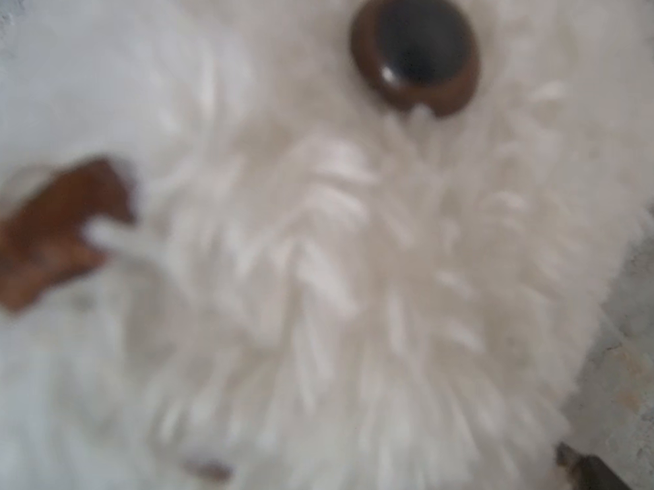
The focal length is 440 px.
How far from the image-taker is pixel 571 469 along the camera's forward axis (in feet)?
0.281

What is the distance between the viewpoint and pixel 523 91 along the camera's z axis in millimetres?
57

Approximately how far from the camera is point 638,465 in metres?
0.133

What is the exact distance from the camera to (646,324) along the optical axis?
0.125 m

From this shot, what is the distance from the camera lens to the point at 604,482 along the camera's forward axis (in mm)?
78

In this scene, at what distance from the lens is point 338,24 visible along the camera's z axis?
0.054 m

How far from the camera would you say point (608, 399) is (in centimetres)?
13.1

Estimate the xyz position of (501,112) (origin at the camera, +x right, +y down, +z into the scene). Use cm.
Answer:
(2.3, -1.6, 5.6)

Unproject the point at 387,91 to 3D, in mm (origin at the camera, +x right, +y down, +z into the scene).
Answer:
(7, -17, 52)

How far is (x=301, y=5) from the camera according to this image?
0.178 ft

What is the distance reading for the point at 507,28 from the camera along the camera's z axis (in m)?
0.056
